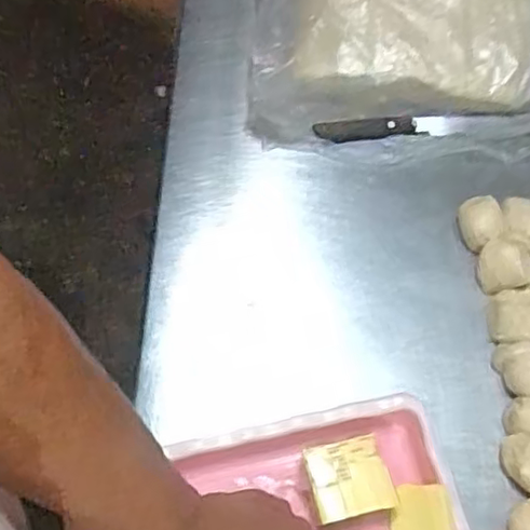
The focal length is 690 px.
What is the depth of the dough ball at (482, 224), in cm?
60.9
